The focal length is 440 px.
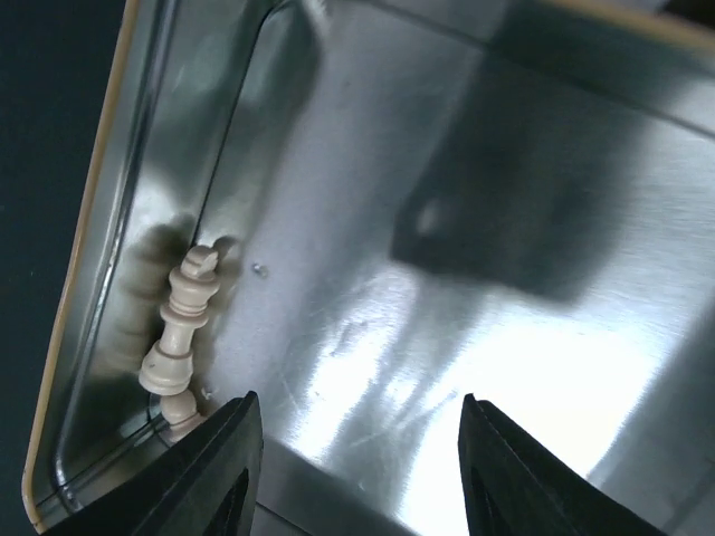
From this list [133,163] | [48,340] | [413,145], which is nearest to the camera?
[133,163]

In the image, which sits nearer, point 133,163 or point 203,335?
point 133,163

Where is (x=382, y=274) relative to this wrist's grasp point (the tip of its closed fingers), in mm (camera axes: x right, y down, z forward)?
(7, -32, 50)

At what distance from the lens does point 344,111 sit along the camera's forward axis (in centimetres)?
13.7

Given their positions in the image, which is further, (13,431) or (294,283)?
(13,431)

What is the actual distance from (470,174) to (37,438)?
14.9cm

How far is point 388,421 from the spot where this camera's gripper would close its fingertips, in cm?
6.5

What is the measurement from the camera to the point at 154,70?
0.350 ft

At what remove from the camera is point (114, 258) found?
0.124 metres

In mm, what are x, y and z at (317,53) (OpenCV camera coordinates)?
(-13, -68, 136)

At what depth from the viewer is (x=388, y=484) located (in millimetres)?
161

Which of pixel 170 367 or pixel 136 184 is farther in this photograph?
pixel 170 367

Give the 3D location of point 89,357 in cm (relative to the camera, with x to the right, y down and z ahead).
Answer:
(-8.1, 2.6, 13.1)

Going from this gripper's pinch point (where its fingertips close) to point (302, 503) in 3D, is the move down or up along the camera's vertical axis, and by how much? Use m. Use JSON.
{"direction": "down", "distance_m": 0.059}

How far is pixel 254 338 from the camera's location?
0.534 ft

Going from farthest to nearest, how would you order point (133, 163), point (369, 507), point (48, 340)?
point (48, 340)
point (369, 507)
point (133, 163)

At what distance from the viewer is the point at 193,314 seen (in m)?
0.151

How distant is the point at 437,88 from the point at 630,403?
112mm

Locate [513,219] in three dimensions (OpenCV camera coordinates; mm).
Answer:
(46, -15, 132)

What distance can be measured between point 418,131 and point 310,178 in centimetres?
3.8

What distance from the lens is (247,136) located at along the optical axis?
0.486 ft

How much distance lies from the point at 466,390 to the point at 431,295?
0.113 feet

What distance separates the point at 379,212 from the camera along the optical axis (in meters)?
0.142

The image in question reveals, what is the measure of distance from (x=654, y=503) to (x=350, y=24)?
0.578ft

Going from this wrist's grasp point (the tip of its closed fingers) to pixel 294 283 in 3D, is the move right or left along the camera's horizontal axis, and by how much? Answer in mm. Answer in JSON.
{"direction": "left", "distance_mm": 23}

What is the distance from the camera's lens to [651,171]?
0.120 m

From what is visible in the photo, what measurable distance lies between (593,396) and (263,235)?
120mm
